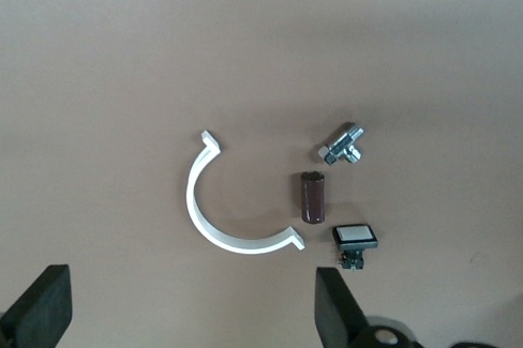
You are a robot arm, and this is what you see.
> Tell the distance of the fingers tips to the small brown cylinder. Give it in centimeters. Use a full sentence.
The gap from the gripper tips to the small brown cylinder is around 36.6 centimeters.
